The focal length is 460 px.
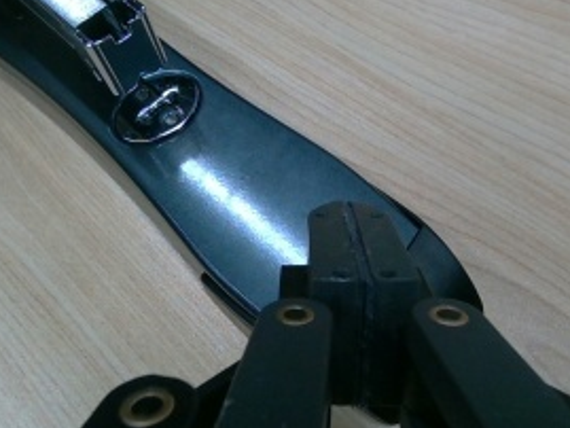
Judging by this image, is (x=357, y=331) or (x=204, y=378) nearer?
(x=357, y=331)

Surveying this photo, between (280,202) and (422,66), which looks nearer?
(280,202)

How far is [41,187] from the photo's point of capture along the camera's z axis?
152mm

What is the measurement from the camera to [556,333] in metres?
0.116

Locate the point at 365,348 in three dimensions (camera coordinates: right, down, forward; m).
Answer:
(0.013, 0.022, 0.075)

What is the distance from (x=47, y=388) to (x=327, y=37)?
0.144 metres

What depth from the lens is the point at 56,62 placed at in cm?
15.1

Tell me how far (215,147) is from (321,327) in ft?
0.271

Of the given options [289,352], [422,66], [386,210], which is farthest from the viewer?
[422,66]

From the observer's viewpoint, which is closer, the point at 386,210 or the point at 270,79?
the point at 386,210

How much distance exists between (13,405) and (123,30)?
0.335 ft

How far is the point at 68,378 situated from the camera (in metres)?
0.124

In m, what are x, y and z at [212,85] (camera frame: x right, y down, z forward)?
(-0.022, -0.040, 0.144)

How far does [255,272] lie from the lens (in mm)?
101

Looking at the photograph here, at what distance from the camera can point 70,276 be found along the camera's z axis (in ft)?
0.449

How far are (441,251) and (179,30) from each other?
13.3 cm

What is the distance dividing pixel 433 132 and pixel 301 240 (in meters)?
0.069

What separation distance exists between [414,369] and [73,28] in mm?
116

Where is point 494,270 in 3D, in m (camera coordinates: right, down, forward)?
(0.058, 0.016, 0.125)

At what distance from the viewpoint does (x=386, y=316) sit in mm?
74

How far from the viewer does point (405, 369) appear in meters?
0.072

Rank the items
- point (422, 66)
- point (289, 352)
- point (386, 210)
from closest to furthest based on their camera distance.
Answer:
1. point (289, 352)
2. point (386, 210)
3. point (422, 66)

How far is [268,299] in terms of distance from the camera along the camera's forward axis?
3.86 inches
